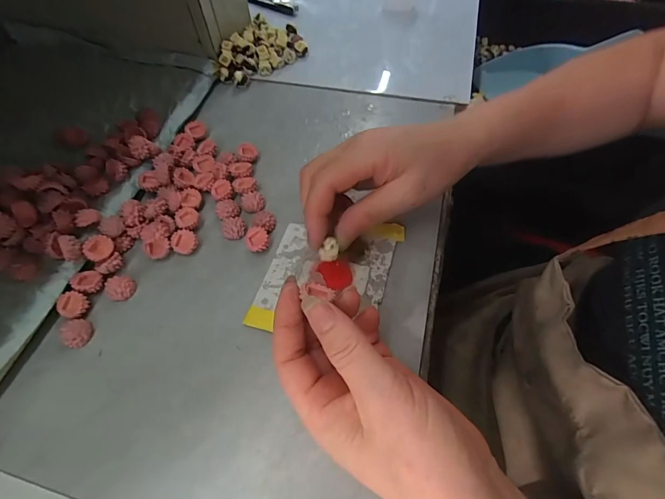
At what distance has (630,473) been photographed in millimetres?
171

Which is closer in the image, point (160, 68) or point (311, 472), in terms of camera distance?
point (311, 472)

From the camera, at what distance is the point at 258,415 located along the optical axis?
22.4cm

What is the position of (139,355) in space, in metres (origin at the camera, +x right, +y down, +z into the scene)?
(-0.133, 0.074, 0.248)

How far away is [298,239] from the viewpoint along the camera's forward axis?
0.962 feet

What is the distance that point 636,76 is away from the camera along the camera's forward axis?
0.279m

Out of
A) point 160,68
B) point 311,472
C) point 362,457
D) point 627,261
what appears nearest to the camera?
point 362,457

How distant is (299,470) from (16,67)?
0.554 meters

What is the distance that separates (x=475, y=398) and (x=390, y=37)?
43.6 cm

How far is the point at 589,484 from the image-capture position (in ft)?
0.617

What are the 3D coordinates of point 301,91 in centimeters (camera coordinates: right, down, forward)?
(-3.5, -17.7, 40.2)

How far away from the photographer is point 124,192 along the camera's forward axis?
0.312m

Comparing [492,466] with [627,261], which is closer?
[492,466]

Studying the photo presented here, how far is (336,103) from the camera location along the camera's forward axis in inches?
15.22

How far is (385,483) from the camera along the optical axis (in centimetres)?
16.1

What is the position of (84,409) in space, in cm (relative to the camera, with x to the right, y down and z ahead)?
(-15.8, 10.2, 22.8)

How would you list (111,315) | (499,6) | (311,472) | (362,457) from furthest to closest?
1. (499,6)
2. (111,315)
3. (311,472)
4. (362,457)

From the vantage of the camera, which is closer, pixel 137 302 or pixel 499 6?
pixel 137 302

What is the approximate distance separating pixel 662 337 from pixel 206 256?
30.1 cm

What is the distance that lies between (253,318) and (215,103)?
0.256 m

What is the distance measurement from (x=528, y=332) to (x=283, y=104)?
1.061 feet

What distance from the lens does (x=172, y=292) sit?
27.4 cm

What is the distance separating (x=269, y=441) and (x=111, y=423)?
0.327ft
